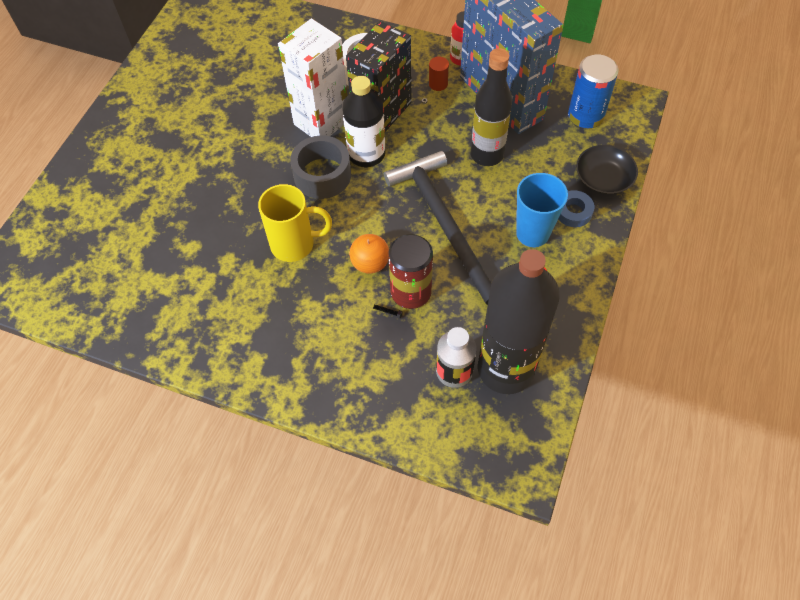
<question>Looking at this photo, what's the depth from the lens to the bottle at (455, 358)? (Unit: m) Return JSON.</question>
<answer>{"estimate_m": 1.12}</answer>
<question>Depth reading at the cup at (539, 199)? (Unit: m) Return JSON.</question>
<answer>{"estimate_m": 1.29}</answer>
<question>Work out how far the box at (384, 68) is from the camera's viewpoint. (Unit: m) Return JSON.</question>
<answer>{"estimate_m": 1.31}</answer>
